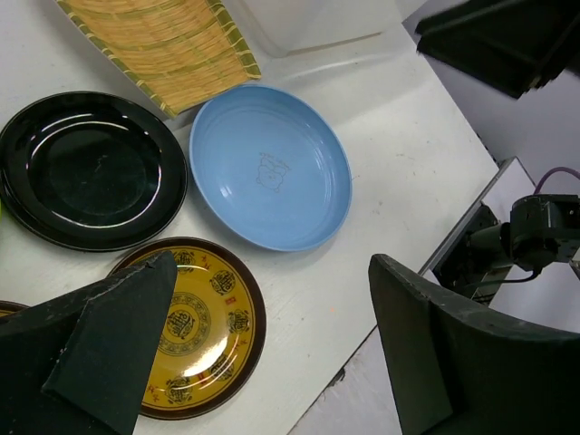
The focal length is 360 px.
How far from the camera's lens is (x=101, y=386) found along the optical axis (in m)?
0.092

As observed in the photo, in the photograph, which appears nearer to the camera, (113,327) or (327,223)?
(113,327)

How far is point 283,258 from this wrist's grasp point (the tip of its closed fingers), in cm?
24.1

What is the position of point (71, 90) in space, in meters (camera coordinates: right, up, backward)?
(-0.199, 0.123, -0.330)

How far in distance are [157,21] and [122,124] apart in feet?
0.460

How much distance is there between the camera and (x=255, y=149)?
412 millimetres

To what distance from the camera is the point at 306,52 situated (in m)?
0.506

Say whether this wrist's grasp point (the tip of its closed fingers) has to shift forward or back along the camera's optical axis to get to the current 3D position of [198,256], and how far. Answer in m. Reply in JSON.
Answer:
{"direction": "forward", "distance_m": 0.187}

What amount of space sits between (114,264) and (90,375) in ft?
0.788

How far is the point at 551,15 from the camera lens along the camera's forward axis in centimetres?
22.2

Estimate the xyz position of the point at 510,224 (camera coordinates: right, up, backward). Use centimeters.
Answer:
(30.7, -0.5, -47.5)

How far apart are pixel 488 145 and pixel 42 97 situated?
0.770 m

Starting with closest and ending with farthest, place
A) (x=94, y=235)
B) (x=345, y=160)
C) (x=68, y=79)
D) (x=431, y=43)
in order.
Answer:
(x=431, y=43) → (x=94, y=235) → (x=68, y=79) → (x=345, y=160)

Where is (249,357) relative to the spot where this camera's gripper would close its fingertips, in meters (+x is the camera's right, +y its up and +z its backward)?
(-0.025, -0.109, -0.176)

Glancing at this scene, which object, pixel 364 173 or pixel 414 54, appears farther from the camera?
pixel 414 54

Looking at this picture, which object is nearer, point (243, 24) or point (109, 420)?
point (109, 420)

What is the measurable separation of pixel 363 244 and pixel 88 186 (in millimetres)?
313

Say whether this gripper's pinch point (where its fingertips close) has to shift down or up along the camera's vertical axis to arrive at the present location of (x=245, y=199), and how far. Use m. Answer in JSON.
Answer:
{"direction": "up", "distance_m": 0.040}

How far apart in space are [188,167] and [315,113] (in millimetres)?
174

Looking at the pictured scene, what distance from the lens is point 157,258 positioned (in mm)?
133

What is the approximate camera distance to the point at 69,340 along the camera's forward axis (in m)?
0.079

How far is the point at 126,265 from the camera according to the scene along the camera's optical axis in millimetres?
299

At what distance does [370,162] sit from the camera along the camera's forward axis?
503 mm

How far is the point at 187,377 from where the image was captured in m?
0.302

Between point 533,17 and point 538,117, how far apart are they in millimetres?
532

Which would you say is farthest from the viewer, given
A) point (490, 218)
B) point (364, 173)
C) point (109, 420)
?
point (490, 218)

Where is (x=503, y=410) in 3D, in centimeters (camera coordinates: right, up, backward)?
(3.9, -3.3, -6.2)
